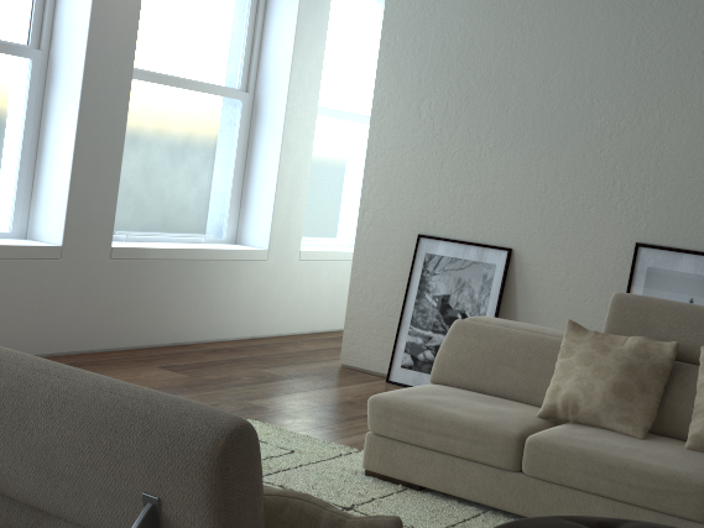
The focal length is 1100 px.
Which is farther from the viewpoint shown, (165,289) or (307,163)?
(307,163)

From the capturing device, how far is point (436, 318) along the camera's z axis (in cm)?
712

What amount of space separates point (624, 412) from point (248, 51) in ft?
15.9

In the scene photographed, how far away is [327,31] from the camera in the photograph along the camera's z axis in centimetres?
859

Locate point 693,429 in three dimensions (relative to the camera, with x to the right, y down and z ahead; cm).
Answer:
(140, 68, 445)

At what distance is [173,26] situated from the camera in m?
7.76

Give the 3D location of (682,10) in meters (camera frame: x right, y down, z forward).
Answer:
(1.95, -1.49, 6.28)

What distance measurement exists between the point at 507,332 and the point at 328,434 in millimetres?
1108

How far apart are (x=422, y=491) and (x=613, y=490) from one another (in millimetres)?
893

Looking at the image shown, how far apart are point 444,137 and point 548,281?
1.20m

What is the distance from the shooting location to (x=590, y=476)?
428cm

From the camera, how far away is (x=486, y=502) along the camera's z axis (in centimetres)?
455

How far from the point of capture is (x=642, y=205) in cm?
643

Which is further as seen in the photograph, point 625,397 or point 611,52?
point 611,52

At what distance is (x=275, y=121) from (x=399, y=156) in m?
1.38

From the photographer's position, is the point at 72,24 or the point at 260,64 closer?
the point at 72,24

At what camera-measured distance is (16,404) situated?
1929mm

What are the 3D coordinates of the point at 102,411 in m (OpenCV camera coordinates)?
(-0.40, 0.23, 1.81)

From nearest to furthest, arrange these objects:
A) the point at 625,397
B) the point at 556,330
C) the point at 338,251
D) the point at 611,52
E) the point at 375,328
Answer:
the point at 625,397, the point at 556,330, the point at 611,52, the point at 375,328, the point at 338,251

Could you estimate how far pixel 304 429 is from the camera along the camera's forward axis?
5.72 m

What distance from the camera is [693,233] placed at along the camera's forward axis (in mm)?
6250

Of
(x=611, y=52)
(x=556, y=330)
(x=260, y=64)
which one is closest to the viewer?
(x=556, y=330)

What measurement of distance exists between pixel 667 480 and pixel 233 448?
2.82 m
